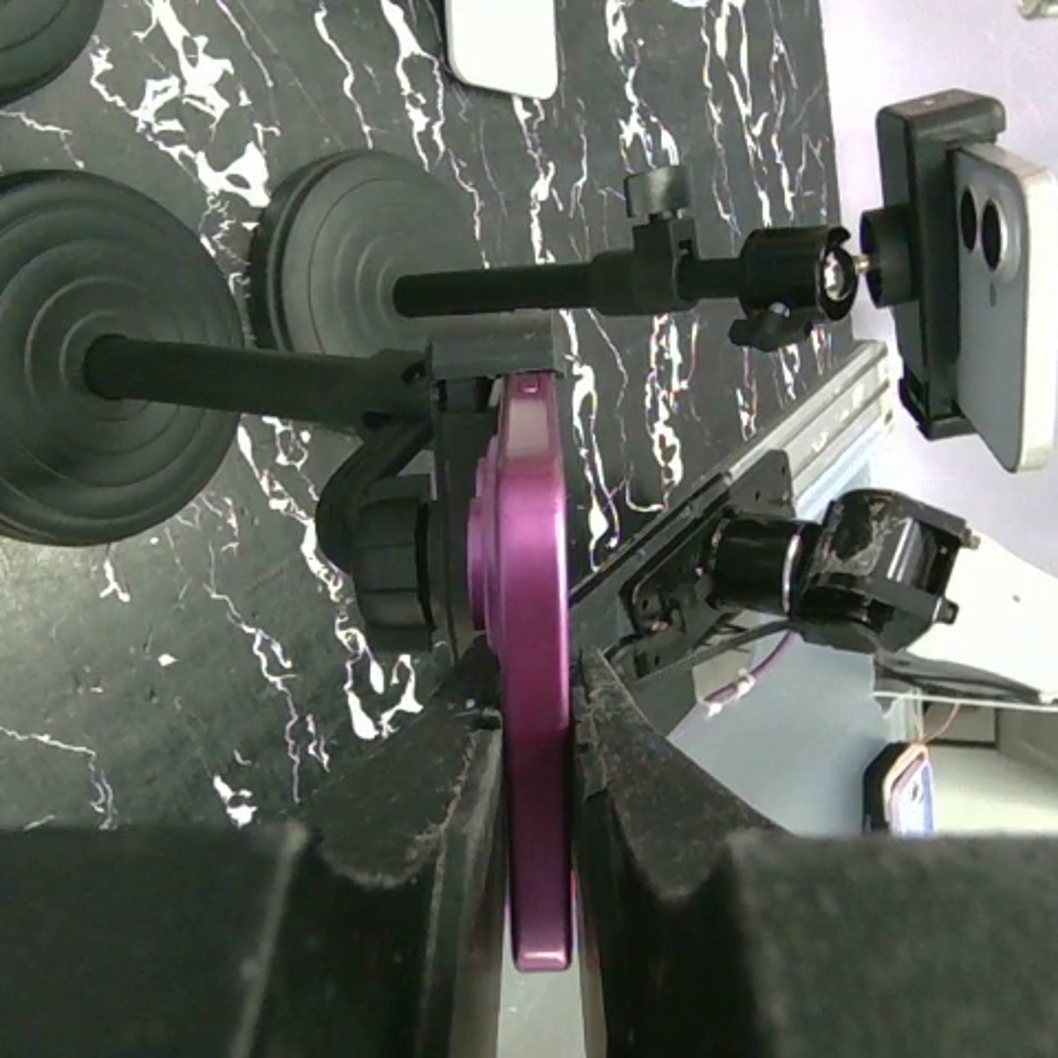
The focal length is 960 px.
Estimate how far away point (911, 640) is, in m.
0.516
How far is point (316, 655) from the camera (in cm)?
38.8
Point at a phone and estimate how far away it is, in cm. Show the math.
Location: (1006, 186)
Endpoints: (1009, 152), (1012, 470)
Span in the image = sqrt((1012 - 1009)^2 + (470 - 152)^2) = 318 px
Real span ≈ 7.2 cm
Depth = focal length * real span / span in the image = 960 * 7.2 / 318 = 21.7 cm
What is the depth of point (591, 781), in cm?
8.8
